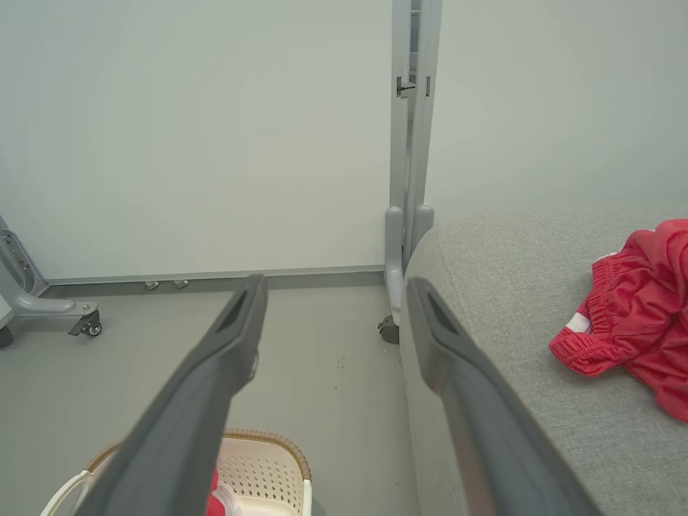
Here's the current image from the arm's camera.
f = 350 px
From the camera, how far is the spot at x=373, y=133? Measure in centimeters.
About 71.5 centimeters from the camera.
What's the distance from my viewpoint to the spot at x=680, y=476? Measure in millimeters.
Maybe 212 millimeters.
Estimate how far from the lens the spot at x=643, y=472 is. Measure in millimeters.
I'd say 218 millimeters.
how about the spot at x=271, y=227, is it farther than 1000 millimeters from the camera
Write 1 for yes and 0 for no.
0
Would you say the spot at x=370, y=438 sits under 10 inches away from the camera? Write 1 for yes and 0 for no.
0
